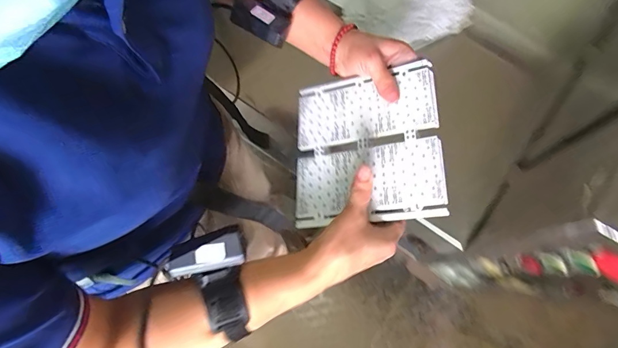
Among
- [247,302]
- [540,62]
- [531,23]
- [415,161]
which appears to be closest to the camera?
[247,302]

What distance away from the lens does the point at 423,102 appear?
0.400m

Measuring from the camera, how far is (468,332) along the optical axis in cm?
115.8

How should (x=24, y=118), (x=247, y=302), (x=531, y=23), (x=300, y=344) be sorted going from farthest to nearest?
(x=300, y=344), (x=531, y=23), (x=247, y=302), (x=24, y=118)

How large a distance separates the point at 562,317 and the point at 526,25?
0.869m

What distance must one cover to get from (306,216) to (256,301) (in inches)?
4.42

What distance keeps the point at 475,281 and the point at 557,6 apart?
748mm

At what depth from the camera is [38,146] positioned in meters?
0.181

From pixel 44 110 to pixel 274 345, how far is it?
3.850 feet

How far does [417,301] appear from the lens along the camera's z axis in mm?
1208

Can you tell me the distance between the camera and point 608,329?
3.660 feet

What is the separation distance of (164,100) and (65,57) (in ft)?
0.246

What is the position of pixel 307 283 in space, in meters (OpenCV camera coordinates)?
(-0.001, 0.100, 0.339)

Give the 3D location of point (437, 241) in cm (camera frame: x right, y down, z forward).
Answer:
(25.8, 13.5, 74.4)

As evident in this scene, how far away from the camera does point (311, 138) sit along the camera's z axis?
444 mm

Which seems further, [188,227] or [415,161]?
[188,227]

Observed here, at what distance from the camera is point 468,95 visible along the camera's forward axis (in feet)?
3.497

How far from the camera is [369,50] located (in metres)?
0.412

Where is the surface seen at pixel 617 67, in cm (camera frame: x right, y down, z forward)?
(64.5, -22.3, 77.3)

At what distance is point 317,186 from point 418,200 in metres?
0.112

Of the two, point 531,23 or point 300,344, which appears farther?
point 300,344

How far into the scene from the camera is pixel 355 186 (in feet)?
1.198
